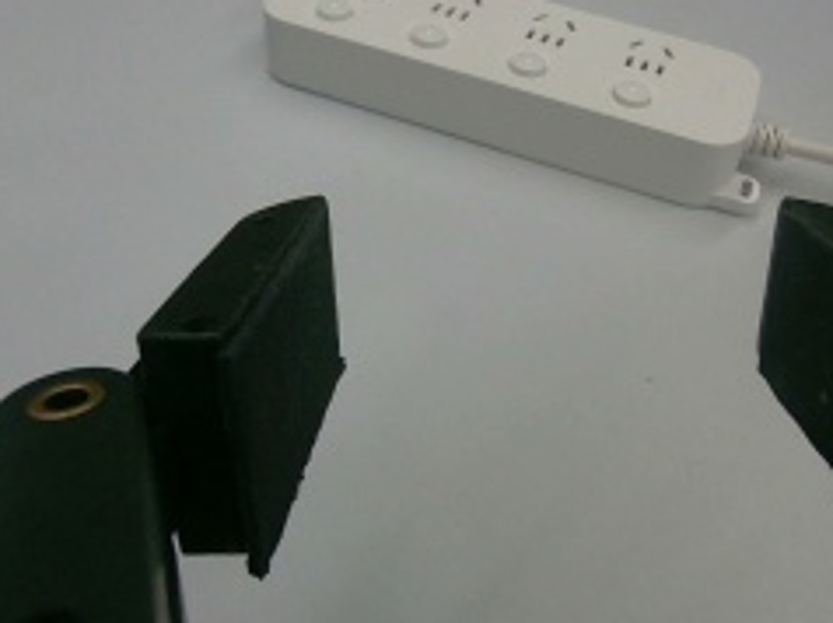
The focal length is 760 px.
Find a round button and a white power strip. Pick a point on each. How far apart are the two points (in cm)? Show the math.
Round button: pixel (526, 64), depth ≈ 29.7 cm
White power strip: pixel (617, 103), depth ≈ 28.9 cm
Offset in the image plane ≈ 3.8 cm
Depth offset = 29.7 - 28.9 = 0.8 cm
Total distance = sqrt(offset in the image plane^2 + depth offset^2) = sqrt(3.8^2 + 0.8^2) = 3.9 cm
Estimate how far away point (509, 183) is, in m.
0.300
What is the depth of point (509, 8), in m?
0.326
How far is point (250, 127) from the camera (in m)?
0.312
